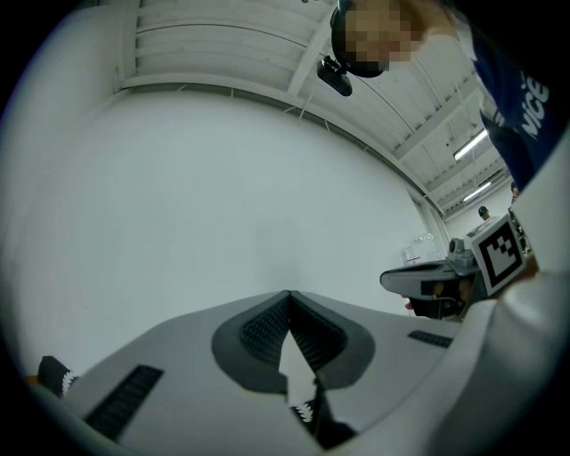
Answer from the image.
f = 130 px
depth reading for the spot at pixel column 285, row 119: 107.1 cm
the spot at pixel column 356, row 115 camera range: 126.7 cm
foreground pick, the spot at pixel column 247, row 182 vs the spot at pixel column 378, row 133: the spot at pixel column 247, row 182
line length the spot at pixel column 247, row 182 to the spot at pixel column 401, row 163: 257.0 cm
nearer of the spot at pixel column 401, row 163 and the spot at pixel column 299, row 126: the spot at pixel column 299, row 126
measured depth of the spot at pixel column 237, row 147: 66.1 cm
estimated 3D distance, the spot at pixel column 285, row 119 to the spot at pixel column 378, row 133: 139.8 cm
